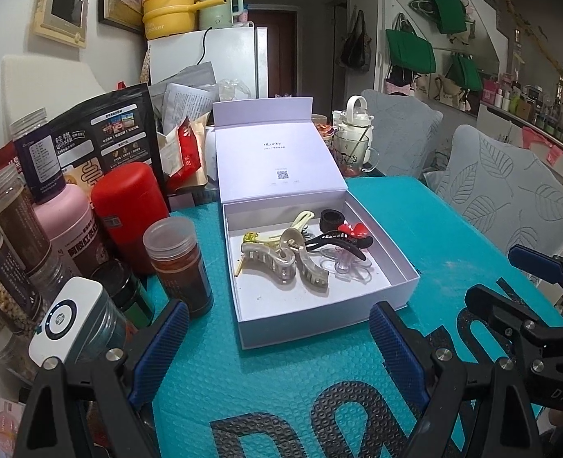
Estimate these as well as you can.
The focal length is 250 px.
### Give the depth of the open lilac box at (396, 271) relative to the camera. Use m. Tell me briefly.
The distance from the camera to the open lilac box at (396, 271) is 0.314 m.

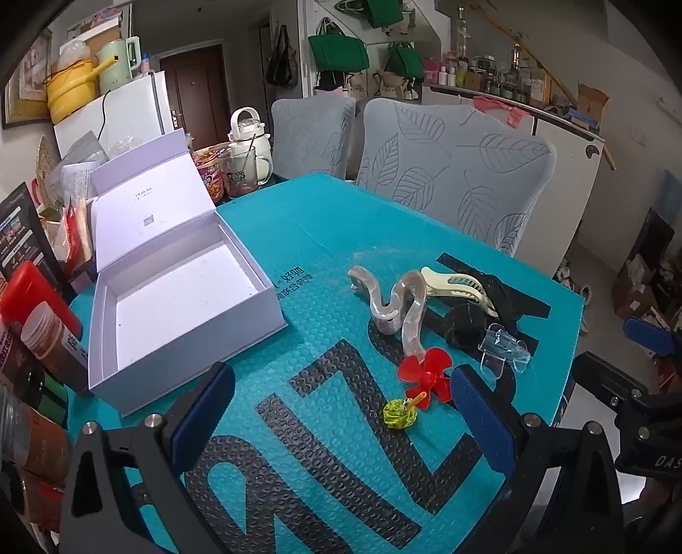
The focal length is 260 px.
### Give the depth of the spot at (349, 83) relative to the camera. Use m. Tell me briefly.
The distance from the camera to the spot at (349, 83) is 1.567 m.

